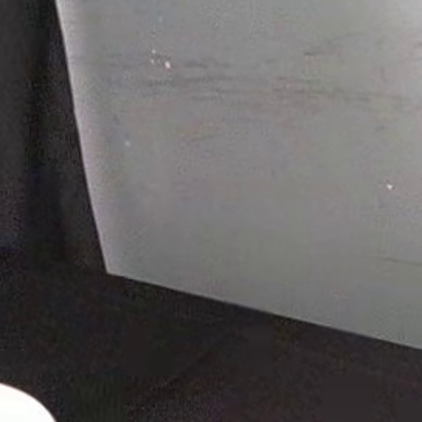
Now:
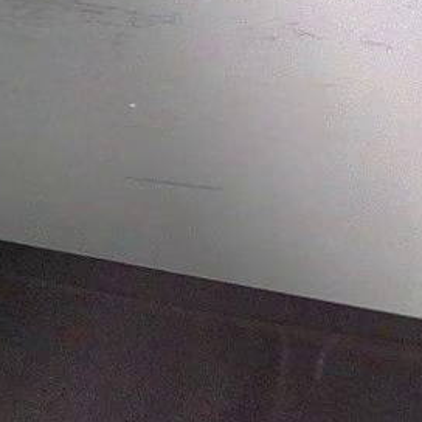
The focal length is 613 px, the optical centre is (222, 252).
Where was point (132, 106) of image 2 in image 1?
[391, 187]
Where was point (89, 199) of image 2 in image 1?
[337, 276]
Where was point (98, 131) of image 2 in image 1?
[353, 210]
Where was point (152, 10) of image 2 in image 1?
[419, 94]
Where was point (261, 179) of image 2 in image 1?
out of view
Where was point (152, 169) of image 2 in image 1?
[407, 250]
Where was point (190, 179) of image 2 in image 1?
out of view
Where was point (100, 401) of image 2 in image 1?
out of view
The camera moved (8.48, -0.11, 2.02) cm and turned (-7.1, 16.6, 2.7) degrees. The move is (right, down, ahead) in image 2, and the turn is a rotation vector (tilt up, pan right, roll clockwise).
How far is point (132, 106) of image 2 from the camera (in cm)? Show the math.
Match in image 1: (391, 187)
Lens distortion: small
Corrected for the turn = (391, 187) rotated by (7.1, -16.6, -2.7) degrees = (206, 108)
Shift in x = 206 - 132 = 74 px
Pixels from centre = 206 - 222 = -16 px
Depth = (focal length * move right - pixels from centre * move ahead) / shift = (613 * 8.48 - (-16) * 2.02) / 74 = (5198.24 - (-32.32)) / 74 = 5230.56 / 74 = 70.7 cm
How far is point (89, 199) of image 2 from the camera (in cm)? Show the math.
Match in image 1: (337, 276)
Lens distortion: small
Corrected for the turn = (337, 276) rotated by (7.1, -16.6, -2.7) degrees = (157, 198)
Shift in x = 157 - 89 = 68 px
Pixels from centre = 157 - 222 = -65 px
Depth = (focal length * move right - pixels from centre * move ahead) / shift = (613 * 8.48 - (-65) * 2.02) / 68 = (5198.24 - (-131.3)) / 68 = 5329.54 / 68 = 78.4 cm
